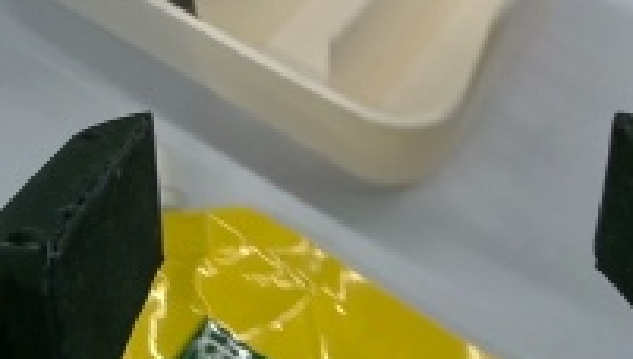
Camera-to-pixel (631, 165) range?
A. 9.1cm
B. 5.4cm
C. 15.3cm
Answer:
A. 9.1cm
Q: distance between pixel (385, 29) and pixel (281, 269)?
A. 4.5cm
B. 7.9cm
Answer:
B. 7.9cm
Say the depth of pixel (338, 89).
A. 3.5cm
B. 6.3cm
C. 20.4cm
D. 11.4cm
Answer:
C. 20.4cm
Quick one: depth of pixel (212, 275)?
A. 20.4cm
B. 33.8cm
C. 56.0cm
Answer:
A. 20.4cm
